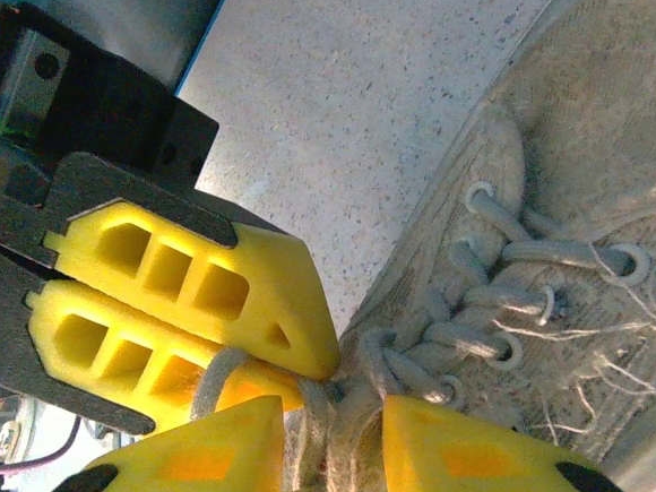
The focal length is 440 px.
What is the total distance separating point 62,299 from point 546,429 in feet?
0.34

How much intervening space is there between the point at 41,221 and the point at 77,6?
2.020 feet

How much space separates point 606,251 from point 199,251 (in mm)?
84

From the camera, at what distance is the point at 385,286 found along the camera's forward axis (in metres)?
0.14

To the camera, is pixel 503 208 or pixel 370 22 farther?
pixel 370 22

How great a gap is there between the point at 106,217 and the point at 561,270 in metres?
0.10

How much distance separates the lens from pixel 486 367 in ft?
0.32

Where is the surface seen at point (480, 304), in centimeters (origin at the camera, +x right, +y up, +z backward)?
(3.4, -1.3, -10.0)

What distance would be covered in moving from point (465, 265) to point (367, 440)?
0.05m

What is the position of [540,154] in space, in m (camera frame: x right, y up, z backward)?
(0.059, 0.025, -0.123)

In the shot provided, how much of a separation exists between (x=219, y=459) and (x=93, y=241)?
52 mm

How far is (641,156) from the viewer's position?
10.4cm

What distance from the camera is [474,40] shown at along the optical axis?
0.20 m

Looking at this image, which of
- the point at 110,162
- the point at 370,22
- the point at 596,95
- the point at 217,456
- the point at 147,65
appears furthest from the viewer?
the point at 147,65

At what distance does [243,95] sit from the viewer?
1.342 feet

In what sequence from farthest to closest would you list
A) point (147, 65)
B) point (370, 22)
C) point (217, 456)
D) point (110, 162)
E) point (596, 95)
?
point (147, 65), point (370, 22), point (596, 95), point (110, 162), point (217, 456)

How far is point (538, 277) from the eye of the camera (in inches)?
3.80

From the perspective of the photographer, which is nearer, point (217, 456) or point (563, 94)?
point (217, 456)

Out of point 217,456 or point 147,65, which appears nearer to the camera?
point 217,456

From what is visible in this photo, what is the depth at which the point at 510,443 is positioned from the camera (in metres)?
0.07

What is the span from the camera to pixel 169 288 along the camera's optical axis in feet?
0.31

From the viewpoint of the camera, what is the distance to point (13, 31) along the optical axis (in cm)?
9.9

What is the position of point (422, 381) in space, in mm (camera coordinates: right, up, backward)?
(19, -28, -91)
